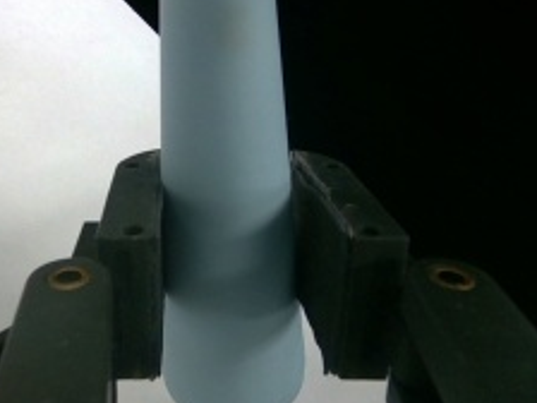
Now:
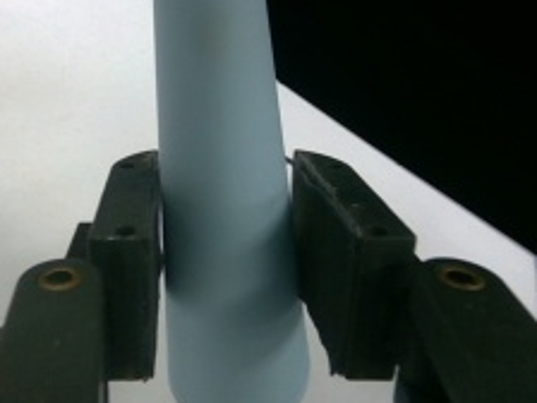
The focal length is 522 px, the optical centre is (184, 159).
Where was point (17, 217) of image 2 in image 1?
out of view
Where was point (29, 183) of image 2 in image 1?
out of view
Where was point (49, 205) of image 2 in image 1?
out of view
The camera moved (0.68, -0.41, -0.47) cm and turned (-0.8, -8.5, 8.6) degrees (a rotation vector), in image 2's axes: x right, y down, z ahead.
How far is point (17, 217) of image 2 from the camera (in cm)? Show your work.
Match in image 1: out of view, so can't triangulate
Depth ≈ 20.4 cm
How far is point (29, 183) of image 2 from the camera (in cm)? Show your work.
Match in image 1: out of view, so can't triangulate
Depth ≈ 22.2 cm
